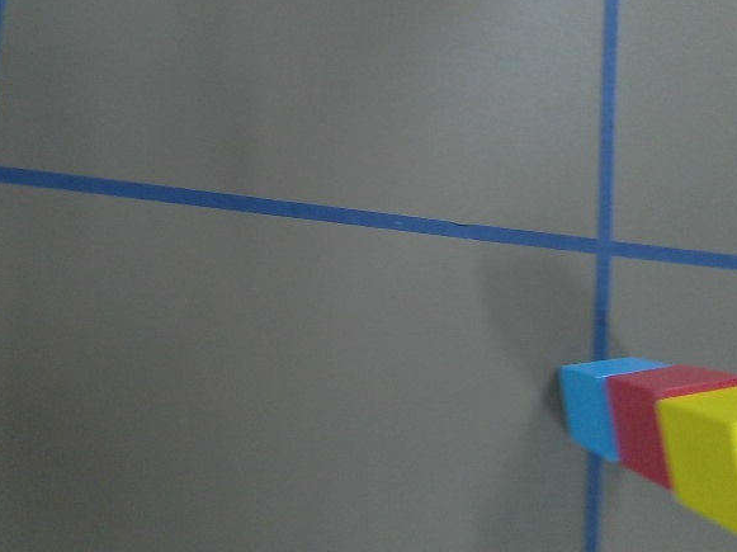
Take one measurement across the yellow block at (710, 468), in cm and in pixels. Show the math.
True size ≈ 5.6 cm
Opposite edges: (710, 392), (710, 518)
Apparent size = 518 − 392 = 126 px
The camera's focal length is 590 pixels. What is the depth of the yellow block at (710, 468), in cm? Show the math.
Distance = focal length × true size / apparent size = 590 × 5.6 / 126 = 26.2 cm
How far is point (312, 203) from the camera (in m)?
0.380
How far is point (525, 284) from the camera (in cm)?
38.4
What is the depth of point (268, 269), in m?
0.375
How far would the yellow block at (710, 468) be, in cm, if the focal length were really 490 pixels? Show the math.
Distance = focal length × true size / apparent size = 490 × 5.6 / 126 = 21.8 cm
